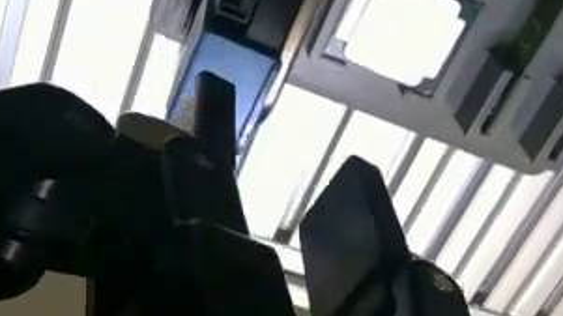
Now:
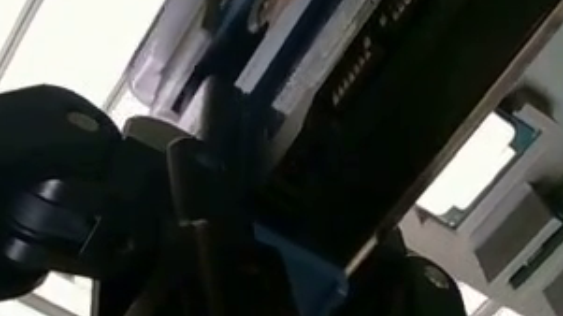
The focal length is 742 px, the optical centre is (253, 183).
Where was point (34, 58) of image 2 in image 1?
[79, 22]
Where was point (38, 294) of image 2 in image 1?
hidden
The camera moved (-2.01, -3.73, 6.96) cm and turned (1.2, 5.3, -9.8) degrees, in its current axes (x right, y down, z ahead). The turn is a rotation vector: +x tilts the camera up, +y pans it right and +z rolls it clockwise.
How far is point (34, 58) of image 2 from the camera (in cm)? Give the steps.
In image 1: (79, 22)
Lens distortion: small
Corrected for the turn = (79, 22) rotated by (-1.2, -5.3, 9.8) degrees = (36, 1)
Parallax in y = 1 − 58 = -57 px
Pixels from centre = 1 − 183 = -182 px
Depth = (focal length × move down − pixels from centre × move ahead) ÷ parallax = (742 × (-3.73) − (-182) × 6.96) ÷ (-57) = (-2767.66 − (-1266.72)) ÷ (-57) = -1500.94 ÷ (-57) = 26.3 cm
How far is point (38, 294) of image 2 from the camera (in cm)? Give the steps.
In image 1: hidden, so can't triangulate
Depth ≈ 30.8 cm
